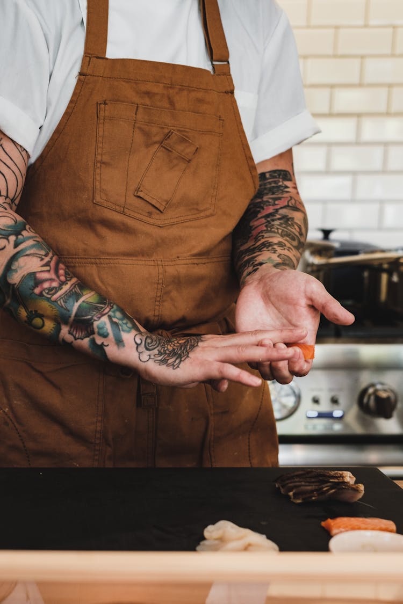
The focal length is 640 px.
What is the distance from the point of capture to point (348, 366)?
169 centimetres

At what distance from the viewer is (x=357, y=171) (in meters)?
2.24

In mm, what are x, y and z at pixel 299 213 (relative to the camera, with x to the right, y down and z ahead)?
(201, -181, 1303)

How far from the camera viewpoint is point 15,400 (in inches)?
43.4

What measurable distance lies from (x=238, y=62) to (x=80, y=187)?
0.41 metres

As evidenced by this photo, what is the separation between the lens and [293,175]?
1.36 metres

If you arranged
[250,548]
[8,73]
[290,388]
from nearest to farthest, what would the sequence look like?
[250,548] < [8,73] < [290,388]

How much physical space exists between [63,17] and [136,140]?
24cm

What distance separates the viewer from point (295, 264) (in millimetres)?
1202

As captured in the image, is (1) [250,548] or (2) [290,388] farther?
(2) [290,388]

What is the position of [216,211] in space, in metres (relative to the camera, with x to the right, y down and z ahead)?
(0.03, -0.17, 1.19)

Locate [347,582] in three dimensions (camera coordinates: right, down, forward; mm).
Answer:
(79, 152, 345)

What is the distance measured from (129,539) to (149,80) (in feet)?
2.53

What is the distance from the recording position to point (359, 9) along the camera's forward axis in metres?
2.14

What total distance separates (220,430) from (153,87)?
635 mm

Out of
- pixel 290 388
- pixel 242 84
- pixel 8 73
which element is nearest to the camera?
pixel 8 73

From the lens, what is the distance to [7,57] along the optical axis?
40.6 inches

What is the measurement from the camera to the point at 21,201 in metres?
1.15

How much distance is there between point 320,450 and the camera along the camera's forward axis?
170 centimetres

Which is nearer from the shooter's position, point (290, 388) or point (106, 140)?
point (106, 140)

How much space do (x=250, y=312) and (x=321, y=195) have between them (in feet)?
4.22

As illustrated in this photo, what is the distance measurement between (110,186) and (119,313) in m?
0.24

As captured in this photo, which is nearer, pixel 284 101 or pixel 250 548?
pixel 250 548
